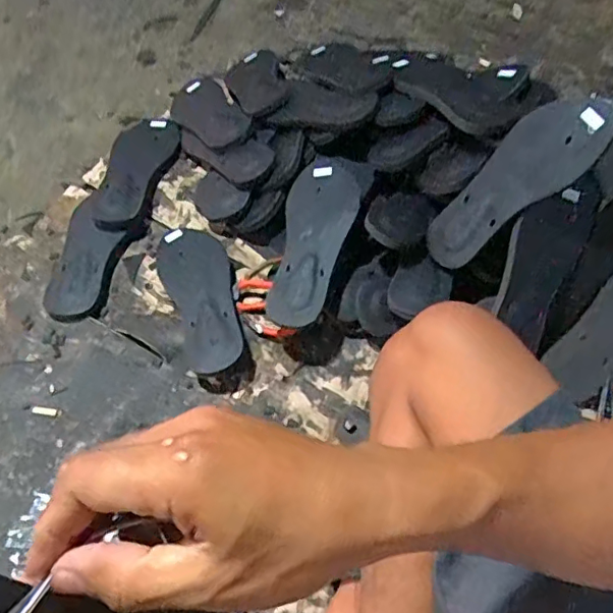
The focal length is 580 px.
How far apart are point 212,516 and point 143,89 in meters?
0.917

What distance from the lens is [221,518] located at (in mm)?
212

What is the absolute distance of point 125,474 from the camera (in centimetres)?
21.5

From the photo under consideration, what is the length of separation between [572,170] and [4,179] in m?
0.794

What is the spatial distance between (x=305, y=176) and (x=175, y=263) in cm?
20.8

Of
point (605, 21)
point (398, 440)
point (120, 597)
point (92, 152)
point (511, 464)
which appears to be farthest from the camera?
point (605, 21)

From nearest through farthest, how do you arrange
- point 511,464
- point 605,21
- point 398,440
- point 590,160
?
point 511,464, point 398,440, point 590,160, point 605,21

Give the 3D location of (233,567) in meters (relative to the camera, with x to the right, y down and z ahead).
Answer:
(-0.028, 0.099, 0.220)

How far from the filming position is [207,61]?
1004 mm

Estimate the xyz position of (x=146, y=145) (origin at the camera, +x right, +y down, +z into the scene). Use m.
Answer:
(-0.246, -0.248, 0.891)

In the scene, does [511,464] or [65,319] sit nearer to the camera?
[511,464]

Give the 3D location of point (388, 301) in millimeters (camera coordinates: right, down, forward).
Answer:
(100, -6, 707)

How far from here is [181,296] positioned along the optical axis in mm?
749

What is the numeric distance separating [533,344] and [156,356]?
495 mm

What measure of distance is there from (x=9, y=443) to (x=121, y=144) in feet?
1.547

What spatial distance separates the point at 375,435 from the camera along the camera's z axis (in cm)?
50.9

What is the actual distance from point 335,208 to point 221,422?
0.520 m

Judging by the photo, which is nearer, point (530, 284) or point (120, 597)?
point (120, 597)

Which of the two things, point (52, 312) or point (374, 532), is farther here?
point (52, 312)

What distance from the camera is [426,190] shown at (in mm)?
749

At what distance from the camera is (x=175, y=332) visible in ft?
2.378

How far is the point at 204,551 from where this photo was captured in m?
0.222

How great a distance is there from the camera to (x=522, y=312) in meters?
0.764
